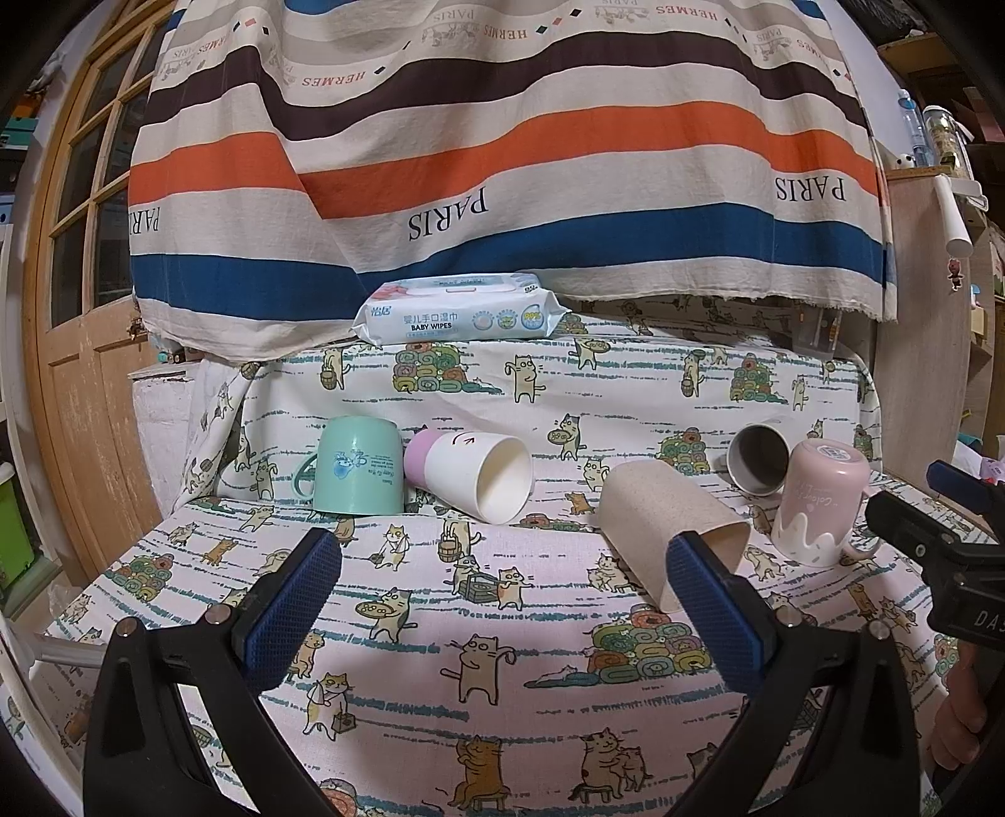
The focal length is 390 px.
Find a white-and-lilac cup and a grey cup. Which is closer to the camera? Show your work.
White-and-lilac cup: at (468, 475), depth: about 30.6 cm
Grey cup: at (757, 459), depth: about 40.2 cm
Depths: 30.6 < 40.2
Closer to the camera: white-and-lilac cup
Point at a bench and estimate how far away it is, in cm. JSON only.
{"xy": [390, 635], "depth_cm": 20.5}
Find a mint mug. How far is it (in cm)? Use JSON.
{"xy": [358, 469], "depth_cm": 32.1}
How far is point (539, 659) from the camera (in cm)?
18.8
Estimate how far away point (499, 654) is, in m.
0.193
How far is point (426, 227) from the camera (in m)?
0.436
